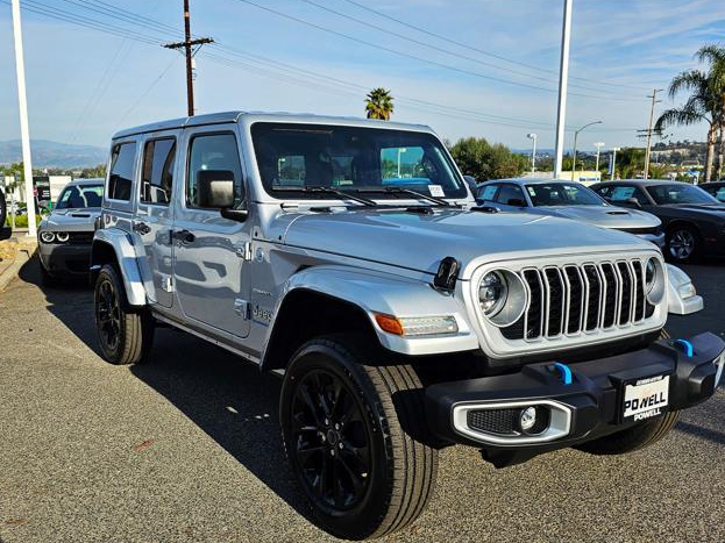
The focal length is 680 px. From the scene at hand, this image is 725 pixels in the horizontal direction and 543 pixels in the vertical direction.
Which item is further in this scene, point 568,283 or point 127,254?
point 127,254

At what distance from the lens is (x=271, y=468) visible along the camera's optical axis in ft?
12.2

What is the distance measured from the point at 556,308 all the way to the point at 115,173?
4.32 metres

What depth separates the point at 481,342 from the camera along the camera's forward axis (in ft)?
8.88

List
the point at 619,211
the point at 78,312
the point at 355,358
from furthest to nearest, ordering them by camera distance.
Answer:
1. the point at 619,211
2. the point at 78,312
3. the point at 355,358

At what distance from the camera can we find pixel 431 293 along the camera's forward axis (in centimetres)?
274

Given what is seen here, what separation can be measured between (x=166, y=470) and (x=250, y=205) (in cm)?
152

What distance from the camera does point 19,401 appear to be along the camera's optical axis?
4859 millimetres

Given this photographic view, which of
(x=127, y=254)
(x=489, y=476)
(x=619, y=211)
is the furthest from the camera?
(x=619, y=211)

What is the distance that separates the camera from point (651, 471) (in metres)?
3.68

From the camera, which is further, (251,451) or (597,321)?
(251,451)

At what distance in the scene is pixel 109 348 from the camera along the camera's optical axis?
5.81 metres

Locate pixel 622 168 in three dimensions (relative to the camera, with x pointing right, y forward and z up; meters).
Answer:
(27.75, 73.13, 11.08)

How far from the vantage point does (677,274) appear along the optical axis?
144 inches

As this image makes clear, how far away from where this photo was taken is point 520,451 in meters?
2.67

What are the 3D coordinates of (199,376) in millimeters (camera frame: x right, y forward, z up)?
(-1312, 5507, -844)

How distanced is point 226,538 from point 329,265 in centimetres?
130

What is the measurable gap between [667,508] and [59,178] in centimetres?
6943

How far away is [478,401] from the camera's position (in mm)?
2493

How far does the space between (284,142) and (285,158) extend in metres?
0.11

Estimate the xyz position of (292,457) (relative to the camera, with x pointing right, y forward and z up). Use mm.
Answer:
(-335, 3277, -893)

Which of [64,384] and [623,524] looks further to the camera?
[64,384]

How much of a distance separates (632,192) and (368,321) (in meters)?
11.5
